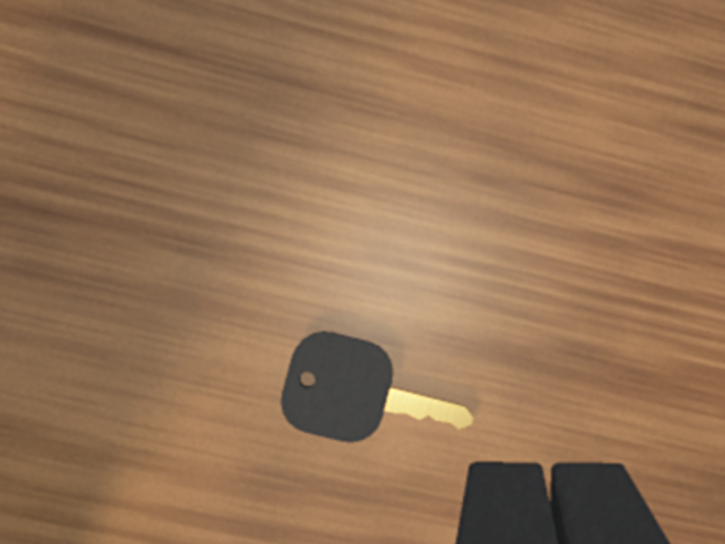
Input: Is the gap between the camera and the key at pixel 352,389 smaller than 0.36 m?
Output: yes
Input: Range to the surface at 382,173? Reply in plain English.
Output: The distance from the camera to the surface at 382,173 is 0.215 m.
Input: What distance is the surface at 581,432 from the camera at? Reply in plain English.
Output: From the lens, the surface at 581,432 is about 0.214 m away.
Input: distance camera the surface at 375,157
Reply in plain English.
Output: The camera's distance to the surface at 375,157 comes out to 0.215 m.
